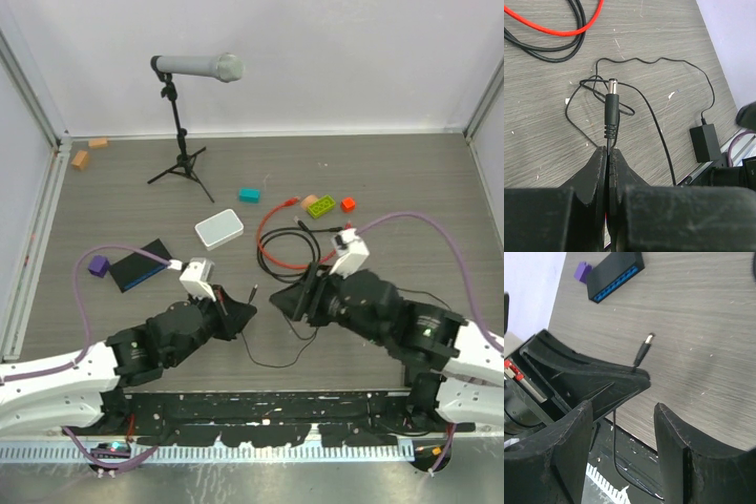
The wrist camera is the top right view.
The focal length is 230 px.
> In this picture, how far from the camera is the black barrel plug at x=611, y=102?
13 cm.
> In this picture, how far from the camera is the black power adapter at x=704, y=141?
45 cm.
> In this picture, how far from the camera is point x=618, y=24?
40 cm.
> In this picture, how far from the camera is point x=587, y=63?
33 cm.
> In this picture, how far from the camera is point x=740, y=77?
66 cm.
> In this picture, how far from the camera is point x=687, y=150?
45 cm.
